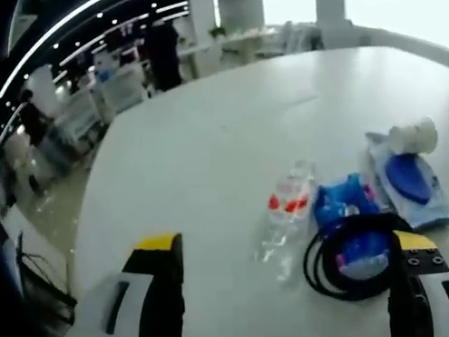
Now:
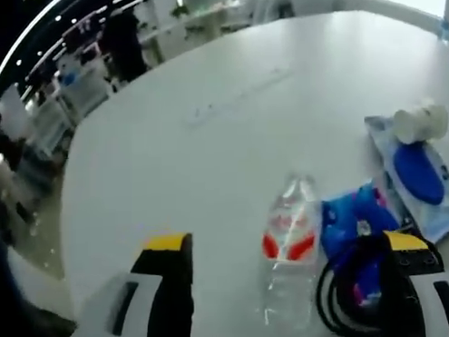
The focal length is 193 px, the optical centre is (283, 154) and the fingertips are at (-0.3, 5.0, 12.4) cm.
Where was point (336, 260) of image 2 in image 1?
[326, 231]
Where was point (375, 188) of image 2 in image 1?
[366, 184]
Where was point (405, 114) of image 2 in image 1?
[397, 130]
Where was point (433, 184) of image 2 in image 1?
[420, 188]
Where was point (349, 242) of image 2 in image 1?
[338, 220]
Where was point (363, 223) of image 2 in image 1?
[352, 207]
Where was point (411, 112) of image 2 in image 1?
[403, 128]
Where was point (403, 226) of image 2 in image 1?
[384, 211]
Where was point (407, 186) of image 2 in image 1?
[395, 186]
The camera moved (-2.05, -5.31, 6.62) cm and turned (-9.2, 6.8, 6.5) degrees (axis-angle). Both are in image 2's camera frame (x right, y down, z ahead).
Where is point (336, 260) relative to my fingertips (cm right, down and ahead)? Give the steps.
In image 1: (326, 231)
Lens distortion: too large to triangulate
Estimated depth ≈ 16.7 cm
Right of the camera ≈ 5.3 cm
Down from the camera ≈ 10.6 cm
Offset = (right, down, depth) - fingertips = (5.3, 10.6, 16.7) - (-0.3, 5.0, 12.4) = (5.6, 5.6, 4.3) cm
Between the fingers? no
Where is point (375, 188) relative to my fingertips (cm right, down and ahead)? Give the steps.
In image 1: (366, 184)
Lens distortion: large, but it mostly cancels out here
Without the rotation = (366, 184) rotated by (9.2, -6.8, -6.5) degrees = (340, 144)
Disparity in y = 144 - 188 = -44 px
Pixels from centre = 144 - 154 = -10 px
Depth = (focal length * move down - pixels from centre * move ahead) / disparity = (193 * (-5.31) - (-10) * 6.62) / (-44) = (-1024.83 - (-66.2)) / (-44) = -958.63 / (-44) = 21.8 cm
Right of the camera ≈ 11.5 cm
Down from the camera ≈ 4.2 cm
Offset = (right, down, depth) - fingertips = (11.5, 4.2, 21.8) - (-0.3, 5.0, 12.4) = (11.8, -0.8, 9.4) cm
Between the fingers? no
